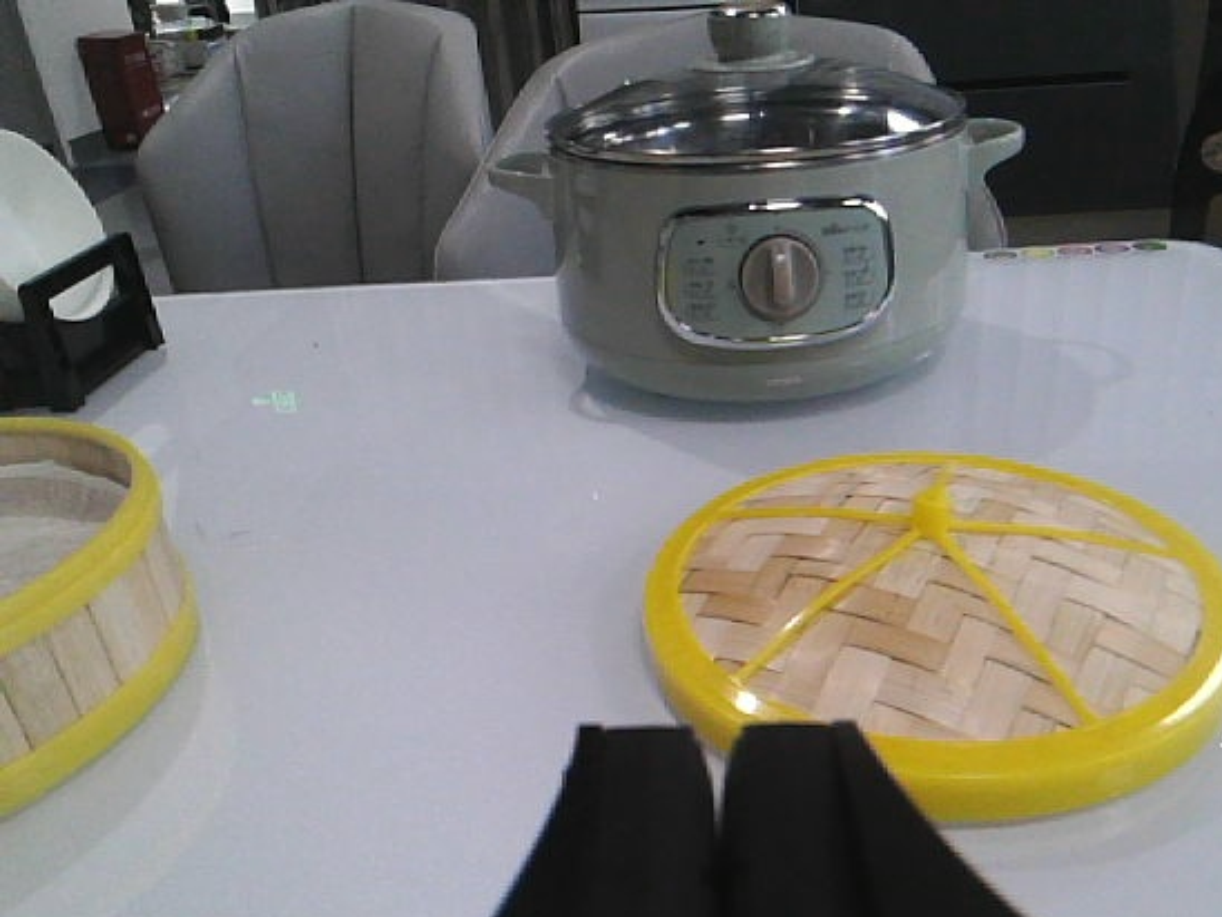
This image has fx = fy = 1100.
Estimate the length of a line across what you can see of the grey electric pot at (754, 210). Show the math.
Real size ≈ 20.7 cm
Opposite edges: (652, 388), (814, 60)
Size in pixels = √((814 - 652)² + (388 - 60)²) = 366 px
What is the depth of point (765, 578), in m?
0.412
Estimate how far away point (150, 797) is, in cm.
37.2
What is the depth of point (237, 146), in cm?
144.1
